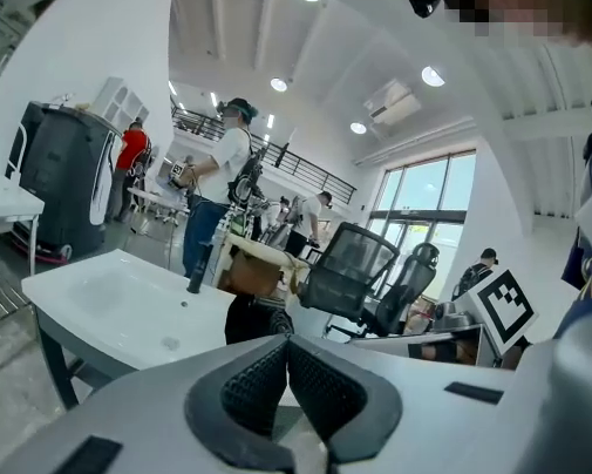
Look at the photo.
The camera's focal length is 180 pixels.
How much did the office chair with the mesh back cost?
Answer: I can't tell the chair's price from a photo.
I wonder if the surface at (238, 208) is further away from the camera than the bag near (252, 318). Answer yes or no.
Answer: yes
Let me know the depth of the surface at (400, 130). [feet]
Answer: 15.4 feet
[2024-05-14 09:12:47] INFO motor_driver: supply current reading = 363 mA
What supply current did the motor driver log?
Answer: The motor driver logged a supply current of 363 mA.
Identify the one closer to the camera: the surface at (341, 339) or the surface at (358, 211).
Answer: the surface at (341, 339)
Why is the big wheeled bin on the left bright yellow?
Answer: It isn't yellow; it's dark grey or black.
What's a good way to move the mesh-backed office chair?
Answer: Hold the backrest and roll it slowly.
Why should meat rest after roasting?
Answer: So it keeps more of its juices.
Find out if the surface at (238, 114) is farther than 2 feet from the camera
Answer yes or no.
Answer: yes
